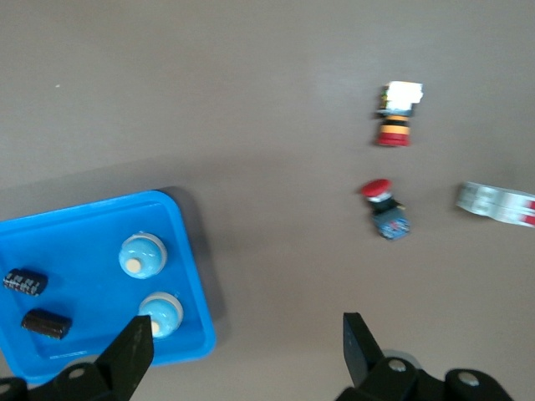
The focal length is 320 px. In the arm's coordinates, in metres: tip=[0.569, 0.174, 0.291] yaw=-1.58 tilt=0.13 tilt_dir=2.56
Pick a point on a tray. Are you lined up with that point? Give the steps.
Tray: at (71, 246)
Spot straight below the gripper: (273, 198)
Error right in the image ≈ -0.302 m
Error up in the image ≈ -0.071 m
Image right, in the arm's axes = (cos(yaw), sin(yaw)) = (cos(-1.58), sin(-1.58)) = (-0.009, -1.000)
Image up, in the arm's axes = (-sin(yaw), cos(yaw)) = (1.000, -0.009)
Move = error right × image right + error up × image up = -0.302 × (-0.009, -1.000) + (-0.071) × (1.000, -0.009) = (-0.068, 0.303) m
New position = tip + move = (0.569, 0.174) + (-0.068, 0.303) = (0.501, 0.477) m
Length of the move = √((-0.068)² + 0.303²) = 0.311 m
Lined up (within 0.02 m)? 0.311 ≥ 0.02, so no
